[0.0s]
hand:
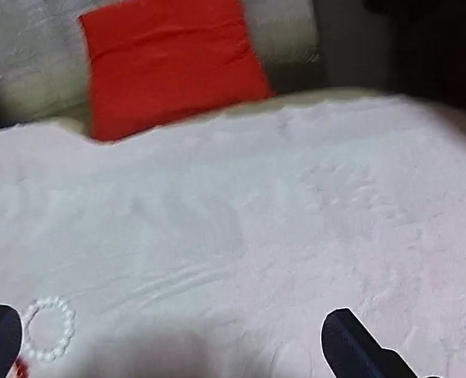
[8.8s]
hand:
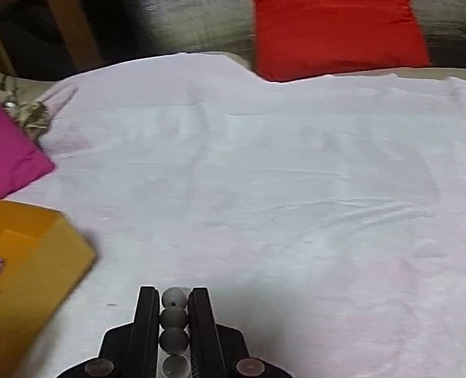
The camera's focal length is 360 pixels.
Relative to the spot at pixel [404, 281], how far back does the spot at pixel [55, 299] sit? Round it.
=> Approx. 5 centimeters
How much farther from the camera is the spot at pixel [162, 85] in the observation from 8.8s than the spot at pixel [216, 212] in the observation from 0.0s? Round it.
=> 28 centimeters
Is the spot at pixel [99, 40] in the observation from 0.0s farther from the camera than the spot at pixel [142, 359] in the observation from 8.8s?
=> Yes
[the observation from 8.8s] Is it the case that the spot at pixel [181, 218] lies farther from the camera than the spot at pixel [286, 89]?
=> No
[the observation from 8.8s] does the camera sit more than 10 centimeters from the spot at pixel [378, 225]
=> Yes
